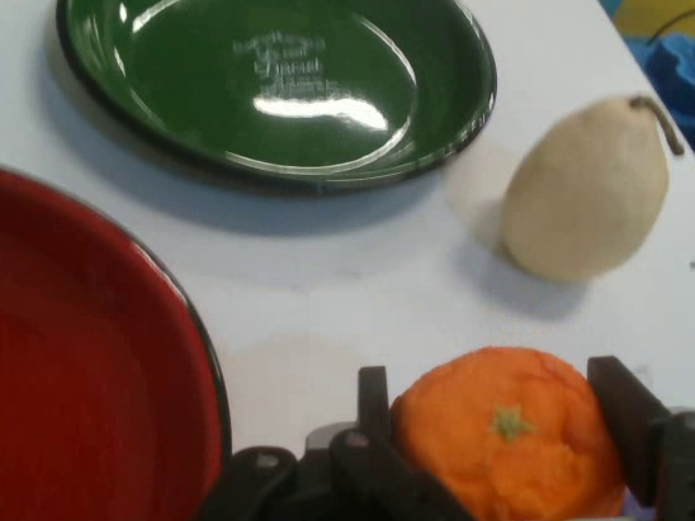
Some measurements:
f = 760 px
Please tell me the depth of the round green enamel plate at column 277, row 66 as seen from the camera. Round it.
Estimated at 17 inches.

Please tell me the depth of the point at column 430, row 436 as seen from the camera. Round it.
Estimated at 6 inches.

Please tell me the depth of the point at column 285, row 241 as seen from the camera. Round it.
Estimated at 14 inches.

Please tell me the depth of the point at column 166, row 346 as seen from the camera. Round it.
Estimated at 11 inches.

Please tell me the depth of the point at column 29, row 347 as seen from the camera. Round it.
Estimated at 11 inches.

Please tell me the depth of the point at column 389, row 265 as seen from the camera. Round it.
Estimated at 14 inches.

